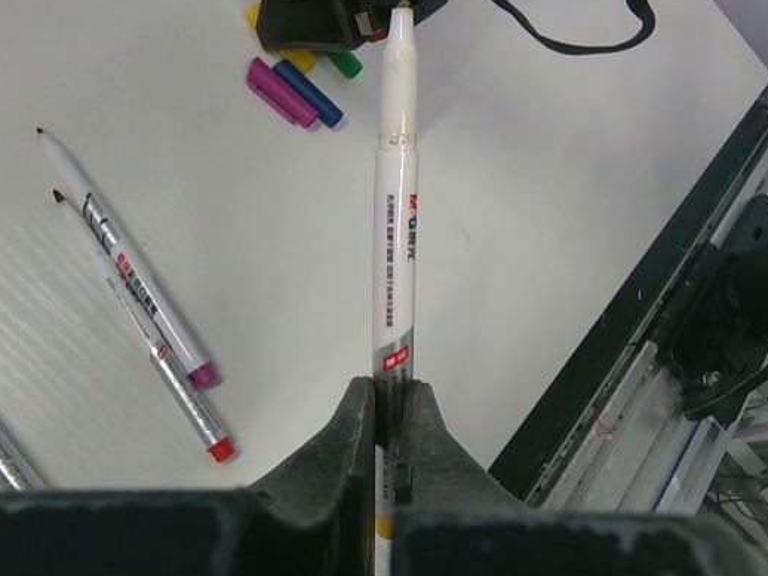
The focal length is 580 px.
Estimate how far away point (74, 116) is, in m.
0.259
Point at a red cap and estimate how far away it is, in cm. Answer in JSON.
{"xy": [223, 449], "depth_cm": 24.3}
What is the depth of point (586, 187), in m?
0.393
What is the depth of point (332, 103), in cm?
31.1
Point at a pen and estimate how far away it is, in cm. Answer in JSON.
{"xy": [114, 238], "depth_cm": 24.6}
